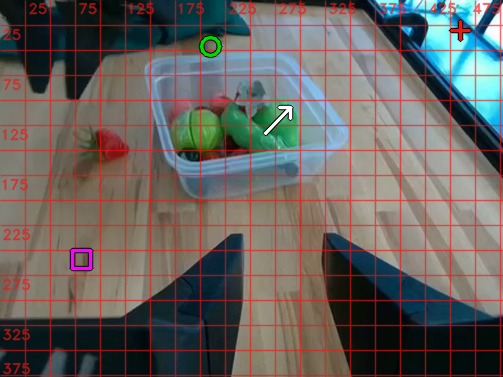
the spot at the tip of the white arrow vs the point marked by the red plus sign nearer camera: the spot at the tip of the white arrow
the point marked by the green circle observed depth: 53 centimetres
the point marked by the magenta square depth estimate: 28 centimetres
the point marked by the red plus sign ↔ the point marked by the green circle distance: 319 centimetres
